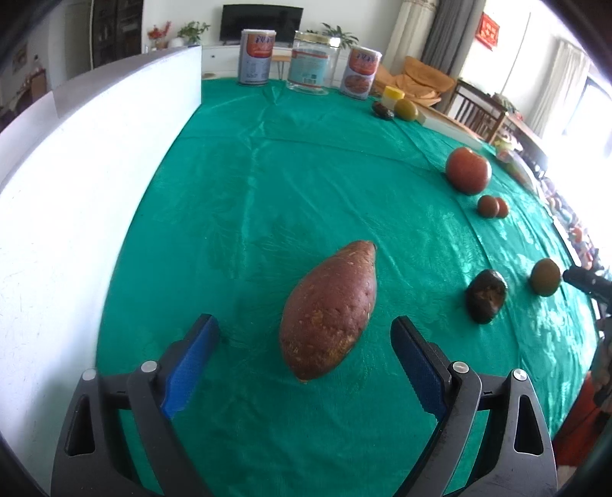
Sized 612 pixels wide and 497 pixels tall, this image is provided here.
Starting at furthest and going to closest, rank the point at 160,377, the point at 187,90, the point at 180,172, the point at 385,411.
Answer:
the point at 187,90, the point at 180,172, the point at 385,411, the point at 160,377

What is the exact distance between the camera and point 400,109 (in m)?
0.38

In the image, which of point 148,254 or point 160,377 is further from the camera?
point 148,254

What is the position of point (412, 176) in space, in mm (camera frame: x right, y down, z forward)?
(133, -91, 254)

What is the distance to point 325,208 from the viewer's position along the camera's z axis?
18.8 centimetres

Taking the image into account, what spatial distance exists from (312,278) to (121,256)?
0.429 feet

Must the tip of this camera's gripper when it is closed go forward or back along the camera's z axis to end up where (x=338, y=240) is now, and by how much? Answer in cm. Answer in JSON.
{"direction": "forward", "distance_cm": 4.0}

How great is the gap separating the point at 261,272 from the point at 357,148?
208 mm

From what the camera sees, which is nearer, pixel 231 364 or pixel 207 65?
pixel 231 364

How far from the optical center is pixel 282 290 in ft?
0.46

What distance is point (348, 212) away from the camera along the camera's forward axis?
190 millimetres

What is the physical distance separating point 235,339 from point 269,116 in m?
0.29

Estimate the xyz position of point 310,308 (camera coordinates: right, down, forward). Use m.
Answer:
(0.003, 0.024, 0.097)

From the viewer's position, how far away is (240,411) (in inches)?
3.70

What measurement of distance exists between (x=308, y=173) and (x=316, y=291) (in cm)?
14.2

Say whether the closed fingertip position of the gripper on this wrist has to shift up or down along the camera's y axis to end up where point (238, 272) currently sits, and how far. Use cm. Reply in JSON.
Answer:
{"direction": "up", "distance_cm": 2.2}

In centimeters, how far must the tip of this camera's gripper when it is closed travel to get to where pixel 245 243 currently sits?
6.0

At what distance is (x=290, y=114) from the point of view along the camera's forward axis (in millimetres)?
297

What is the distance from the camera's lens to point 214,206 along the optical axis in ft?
0.55

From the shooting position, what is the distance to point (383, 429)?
97mm

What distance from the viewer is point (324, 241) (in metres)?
0.17

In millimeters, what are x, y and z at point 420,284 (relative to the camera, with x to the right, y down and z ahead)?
(89, 24, 160)

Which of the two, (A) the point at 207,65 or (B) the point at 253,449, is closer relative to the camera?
(B) the point at 253,449

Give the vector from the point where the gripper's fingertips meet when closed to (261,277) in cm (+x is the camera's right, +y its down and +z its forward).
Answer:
(-2.5, -2.0, 1.1)

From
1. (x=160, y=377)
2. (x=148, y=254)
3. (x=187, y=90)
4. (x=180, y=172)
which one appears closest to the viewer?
(x=160, y=377)

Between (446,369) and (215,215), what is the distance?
16.7 centimetres

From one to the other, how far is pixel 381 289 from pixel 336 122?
0.875ft
